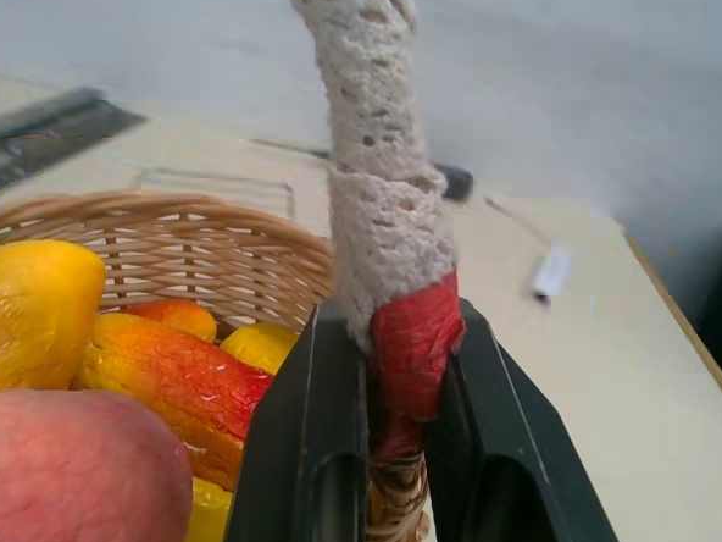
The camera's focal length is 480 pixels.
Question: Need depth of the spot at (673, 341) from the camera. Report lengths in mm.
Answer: Approx. 437 millimeters.

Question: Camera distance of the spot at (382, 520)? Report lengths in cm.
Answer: Approx. 9.7 centimeters.

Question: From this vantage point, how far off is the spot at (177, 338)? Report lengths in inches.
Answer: Approx. 7.4 inches.

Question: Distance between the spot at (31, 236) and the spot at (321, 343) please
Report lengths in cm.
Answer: Approx. 19.2 centimeters.

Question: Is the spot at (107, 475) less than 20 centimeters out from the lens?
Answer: Yes.

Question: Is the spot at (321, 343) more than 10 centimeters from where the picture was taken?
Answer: No.

